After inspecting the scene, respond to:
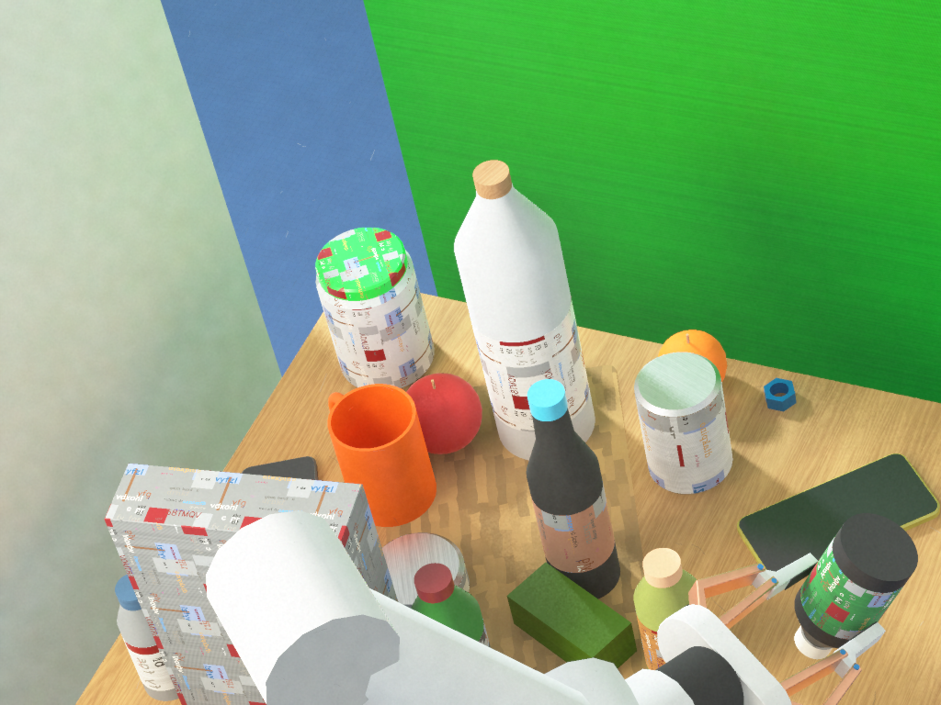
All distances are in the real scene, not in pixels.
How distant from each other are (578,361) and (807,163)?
0.975 feet

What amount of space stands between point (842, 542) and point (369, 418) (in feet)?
1.724

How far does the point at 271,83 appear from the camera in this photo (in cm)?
403.5

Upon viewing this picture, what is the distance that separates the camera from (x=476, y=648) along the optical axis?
1.804m

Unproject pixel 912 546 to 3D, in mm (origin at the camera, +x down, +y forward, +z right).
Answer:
(146, 2005, 332)

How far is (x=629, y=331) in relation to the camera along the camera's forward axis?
2.715 metres

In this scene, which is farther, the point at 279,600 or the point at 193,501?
the point at 193,501

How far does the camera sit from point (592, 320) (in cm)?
272.8

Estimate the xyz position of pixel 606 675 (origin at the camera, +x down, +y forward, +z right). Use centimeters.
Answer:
(22.6, 186.9, 9.5)

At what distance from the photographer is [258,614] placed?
68.11 inches

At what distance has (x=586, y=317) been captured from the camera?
2.727 meters

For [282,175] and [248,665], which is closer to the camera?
[248,665]

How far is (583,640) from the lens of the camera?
218.1 centimetres

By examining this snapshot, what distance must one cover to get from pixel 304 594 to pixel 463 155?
3.181 ft

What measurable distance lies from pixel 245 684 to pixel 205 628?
75 millimetres

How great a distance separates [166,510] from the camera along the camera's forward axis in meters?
2.054

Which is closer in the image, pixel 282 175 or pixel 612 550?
pixel 612 550

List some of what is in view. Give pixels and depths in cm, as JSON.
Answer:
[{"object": "can", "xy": [684, 422], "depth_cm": 224.6}, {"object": "mug", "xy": [383, 451], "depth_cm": 227.9}]
